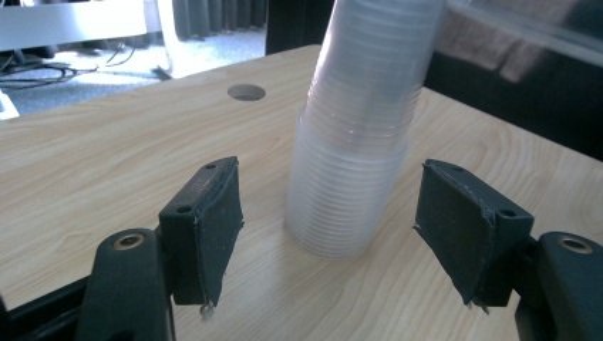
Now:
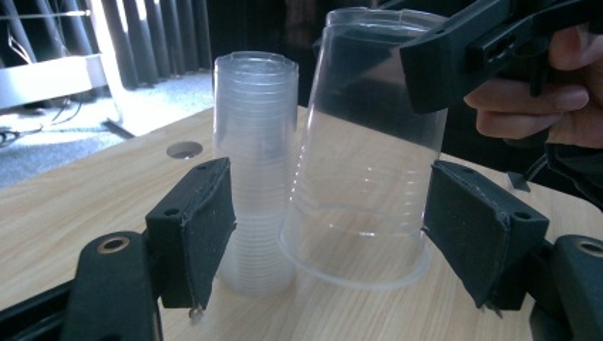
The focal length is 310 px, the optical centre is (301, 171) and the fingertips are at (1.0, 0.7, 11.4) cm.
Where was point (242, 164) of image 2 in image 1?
[346, 98]
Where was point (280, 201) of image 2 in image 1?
[385, 146]
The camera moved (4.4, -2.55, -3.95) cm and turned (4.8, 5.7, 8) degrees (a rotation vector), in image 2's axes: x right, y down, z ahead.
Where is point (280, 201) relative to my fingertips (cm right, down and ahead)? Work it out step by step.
Match in image 1: (385, 146)
Lens distortion: small
Corrected for the turn = (385, 146) rotated by (-4.8, -5.7, -8) degrees = (350, 163)
Parallax in x = 350 - 280 = 70 px
Pixels from centre = 350 - 301 = 49 px
Depth = (focal length * move right - pixels from centre * move ahead) / parallax = (310 * 4.4 - 49 * (-3.95)) / 70 = (1364 - (-193.55)) / 70 = 1557.55 / 70 = 22.3 cm
Right of the camera = (x - centre x) * depth / focal length = (280 - 301) * 22.3 / 310 = -1.5 cm
Down from the camera = (y - centre y) * depth / focal length = (201 - 171) * 22.3 / 310 = 2.2 cm
Offset = (right, down, depth) - fingertips = (-1.5, 2.2, 22.3) - (1.0, 0.7, 11.4) = (-2.5, 1.5, 10.9) cm
Between the fingers? no
